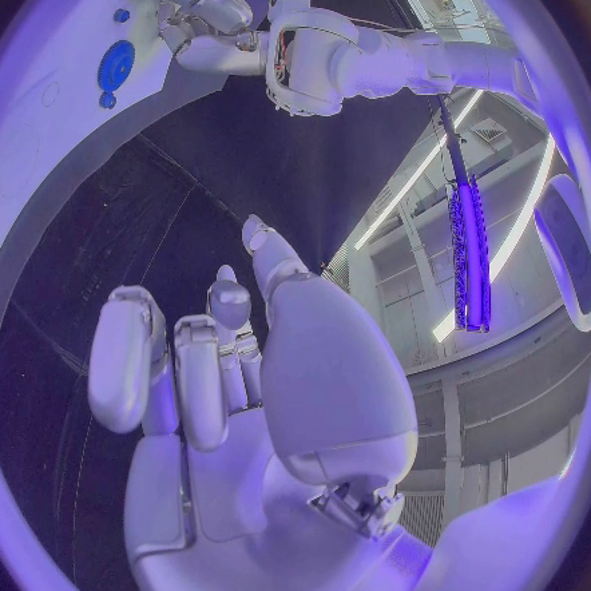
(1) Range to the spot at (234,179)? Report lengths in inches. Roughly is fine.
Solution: approx. 33 inches
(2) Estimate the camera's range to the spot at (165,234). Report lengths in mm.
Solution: approx. 647 millimeters
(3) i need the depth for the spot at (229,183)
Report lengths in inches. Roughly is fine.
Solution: approx. 33 inches
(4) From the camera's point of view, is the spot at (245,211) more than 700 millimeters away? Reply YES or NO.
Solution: YES
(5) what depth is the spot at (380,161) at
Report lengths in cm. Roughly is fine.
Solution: approx. 101 centimeters
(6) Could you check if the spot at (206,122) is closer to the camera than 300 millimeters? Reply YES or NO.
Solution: NO
